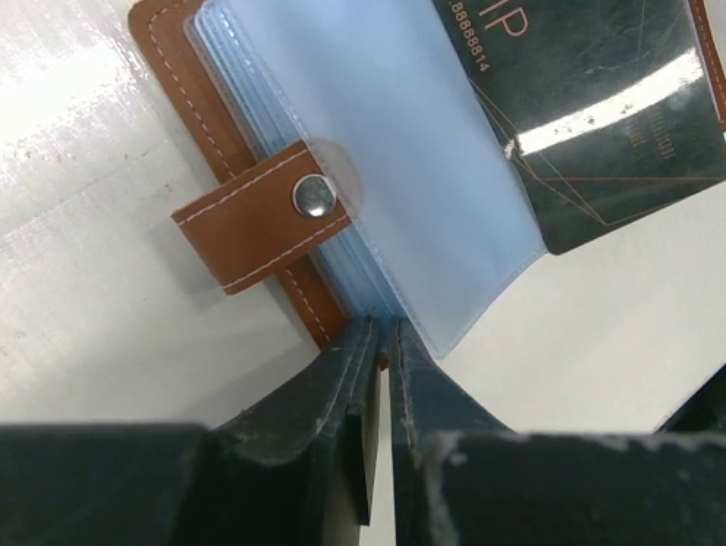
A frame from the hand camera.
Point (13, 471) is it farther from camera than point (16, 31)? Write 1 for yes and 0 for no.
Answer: 0
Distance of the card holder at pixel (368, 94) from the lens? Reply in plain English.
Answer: Around 126 mm.
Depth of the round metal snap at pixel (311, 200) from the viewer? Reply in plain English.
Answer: Looks like 123 mm.
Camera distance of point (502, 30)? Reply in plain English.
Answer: The camera is 131 mm from point (502, 30).
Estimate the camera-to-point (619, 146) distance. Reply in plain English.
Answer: I'd estimate 139 mm.
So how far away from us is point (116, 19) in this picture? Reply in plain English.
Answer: 120 mm, roughly.
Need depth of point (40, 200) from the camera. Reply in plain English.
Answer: 122 mm, roughly.
